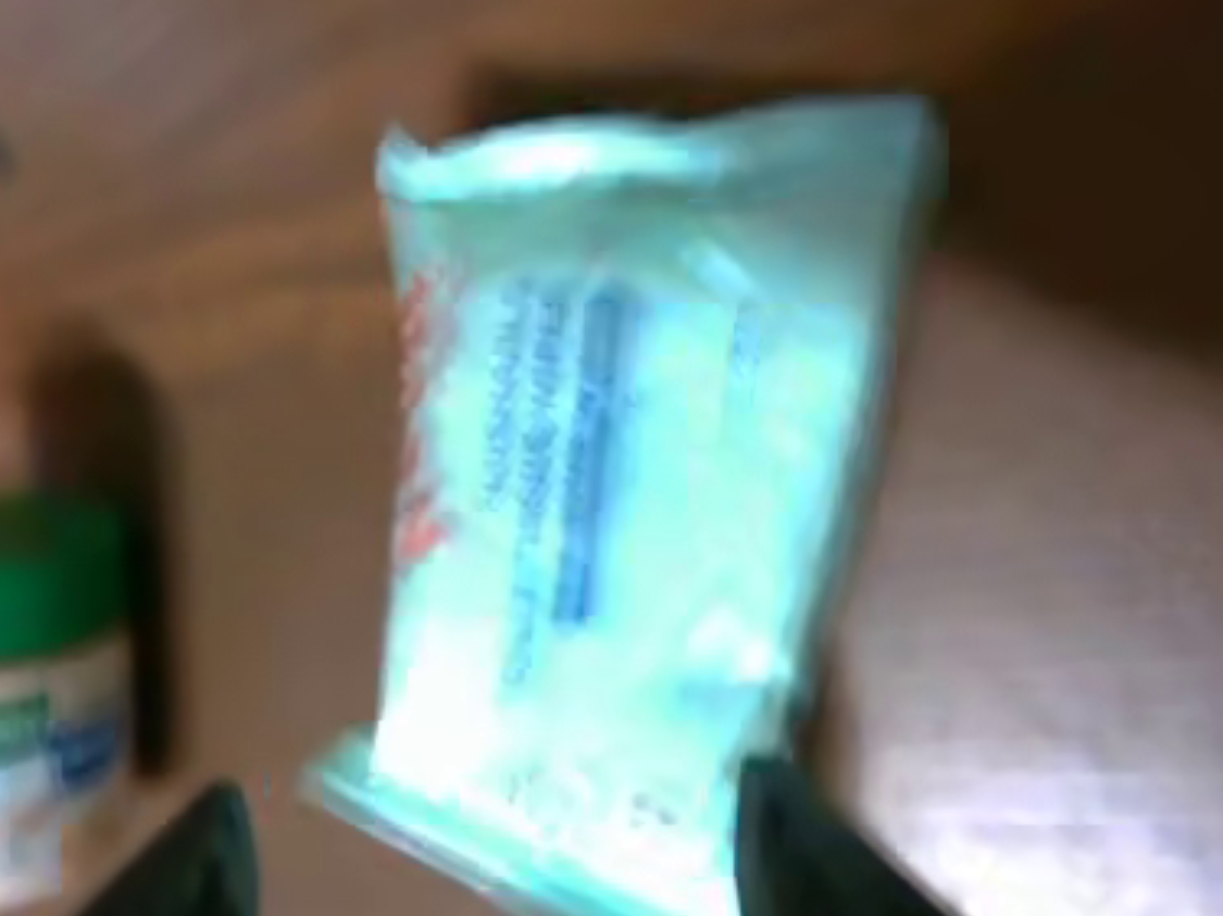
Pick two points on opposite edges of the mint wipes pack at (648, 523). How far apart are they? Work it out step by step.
Actual span ≈ 7.3 cm
Endpoints: (401, 469), (838, 565)
Apparent span = √((838 - 401)² + (565 - 469)²) = 447 px
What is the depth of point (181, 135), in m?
0.233
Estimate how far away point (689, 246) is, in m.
0.153
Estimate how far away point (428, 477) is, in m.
0.179
